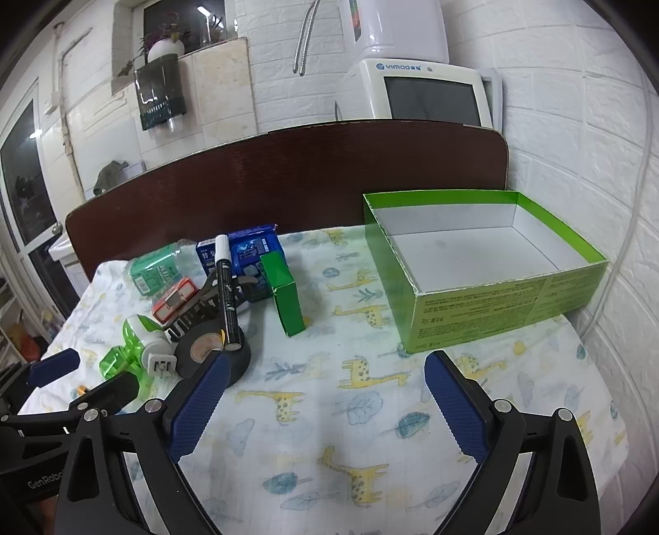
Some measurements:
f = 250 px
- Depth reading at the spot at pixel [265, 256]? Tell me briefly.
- Along the camera's viewing axis, the spot at pixel [265, 256] is 0.244 metres out.
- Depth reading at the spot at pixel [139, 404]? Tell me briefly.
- Along the camera's viewing axis, the spot at pixel [139, 404] is 0.174 metres out.
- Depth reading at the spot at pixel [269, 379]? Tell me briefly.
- Along the camera's viewing axis, the spot at pixel [269, 379] is 0.199 metres out.
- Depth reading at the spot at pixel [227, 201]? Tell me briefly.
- Along the camera's viewing axis, the spot at pixel [227, 201] is 0.332 metres out.
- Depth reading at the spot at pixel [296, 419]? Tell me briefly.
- Along the camera's viewing axis, the spot at pixel [296, 419] is 0.168 metres out.
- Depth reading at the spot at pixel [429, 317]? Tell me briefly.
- Along the camera's viewing axis, the spot at pixel [429, 317] is 0.176 metres out.
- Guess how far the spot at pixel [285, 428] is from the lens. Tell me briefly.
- In camera coordinates, the spot at pixel [285, 428] has a depth of 0.162 metres.
